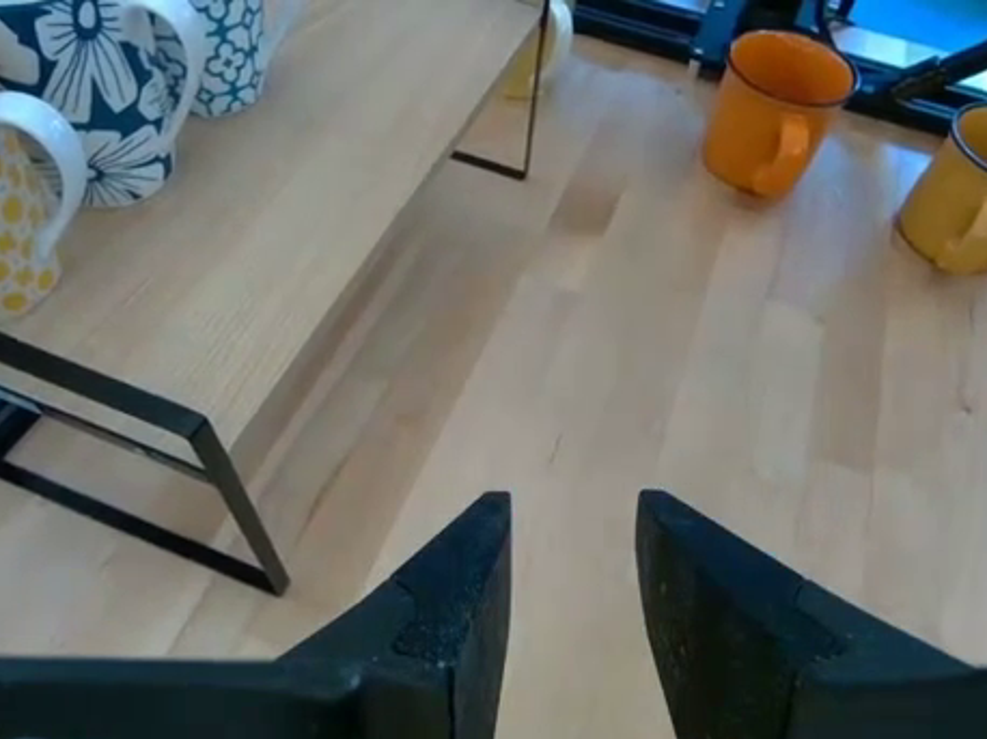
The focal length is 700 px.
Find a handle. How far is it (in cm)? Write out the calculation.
Pixel: (774, 175)
Opposite edges: (769, 194), (803, 117)
Apparent span = √((803 - 769)² + (194 - 117)²) = 84 px
True span ≈ 7.0 cm
Depth = focal length · true span / apparent span = 700 · 7.0 / 84 = 58.3 cm
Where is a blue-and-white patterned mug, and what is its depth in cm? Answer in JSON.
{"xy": [65, 50], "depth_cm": 28.0}
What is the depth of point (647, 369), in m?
0.507
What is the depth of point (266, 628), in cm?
38.1
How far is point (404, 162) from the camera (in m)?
0.391
